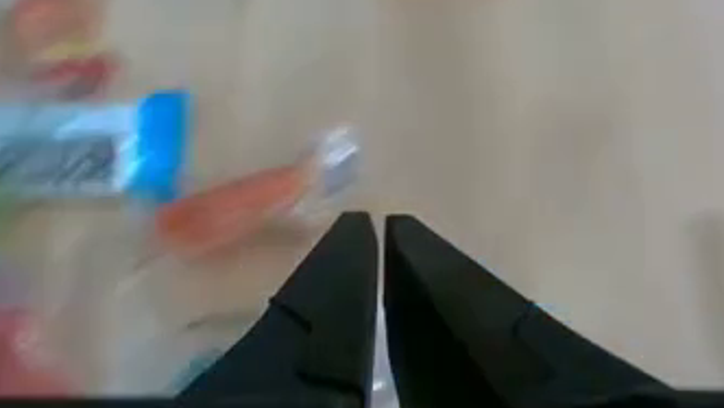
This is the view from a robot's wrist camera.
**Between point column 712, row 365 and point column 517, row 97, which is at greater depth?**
Point column 517, row 97

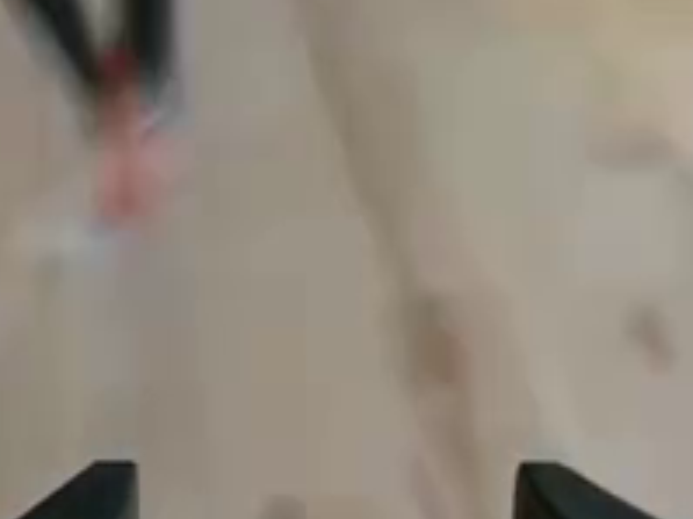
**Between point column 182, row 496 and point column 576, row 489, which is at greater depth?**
Point column 182, row 496

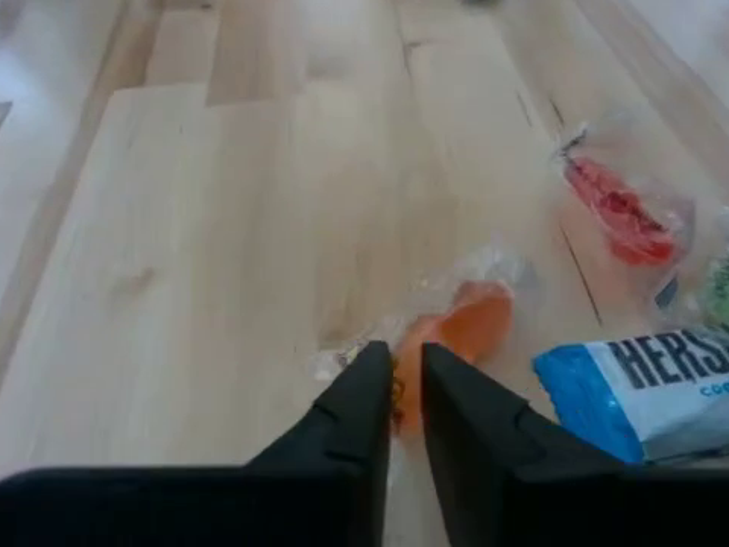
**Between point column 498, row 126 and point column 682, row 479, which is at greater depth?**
Point column 498, row 126

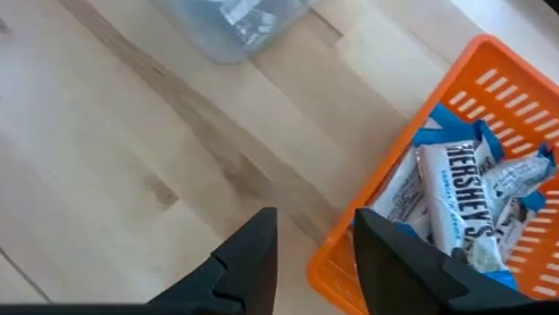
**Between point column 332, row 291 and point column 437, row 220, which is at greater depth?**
Point column 437, row 220

